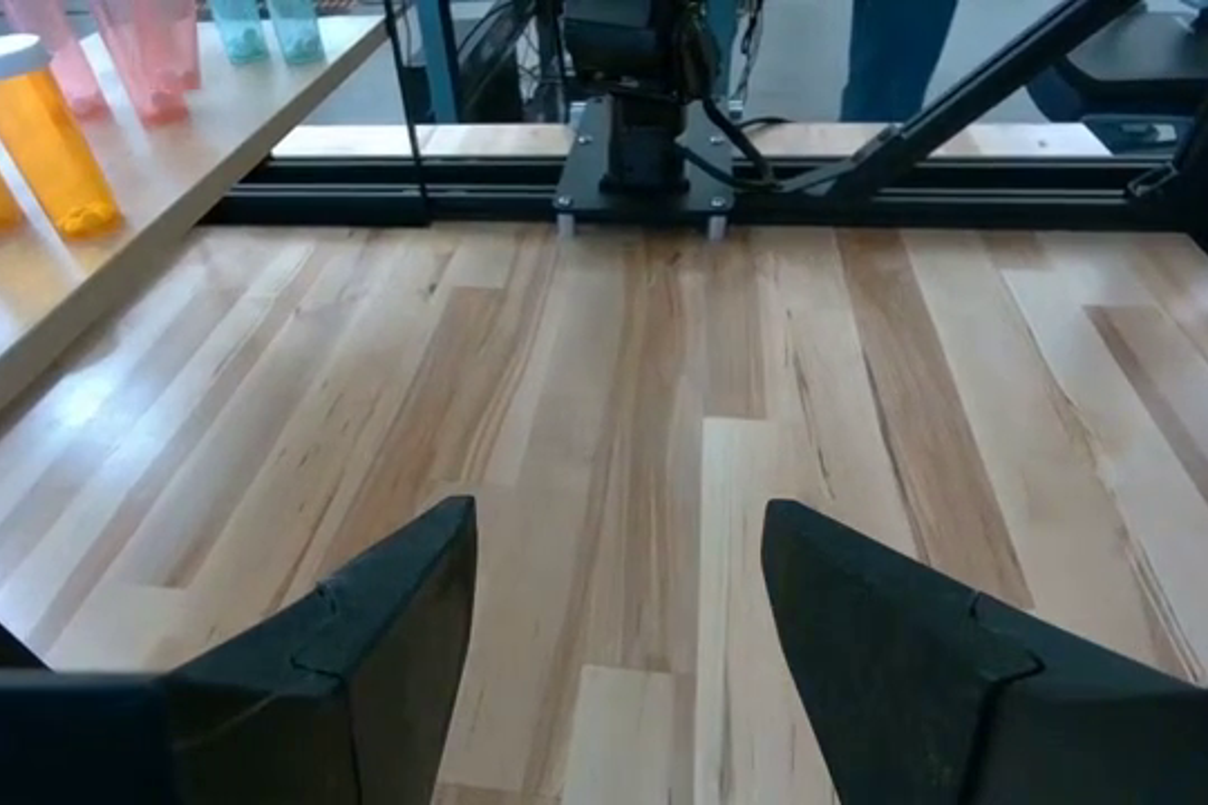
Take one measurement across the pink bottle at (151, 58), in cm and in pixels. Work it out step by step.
Actual size ≈ 3.0 cm
Edge pixels: (115, 63), (183, 55)
Size in pixels = √((183 - 115)² + (63 - 55)²) = 68 px
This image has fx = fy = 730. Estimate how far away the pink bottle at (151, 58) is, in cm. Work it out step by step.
Distance = focal length × actual size / size in pixels = 730 × 3.0 / 68 = 32.2 cm
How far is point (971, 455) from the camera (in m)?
0.36
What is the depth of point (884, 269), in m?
0.48
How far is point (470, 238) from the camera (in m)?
0.55
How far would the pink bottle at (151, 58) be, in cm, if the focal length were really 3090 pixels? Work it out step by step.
Distance = focal length × actual size / size in pixels = 3090 × 3.0 / 68 = 136.3 cm
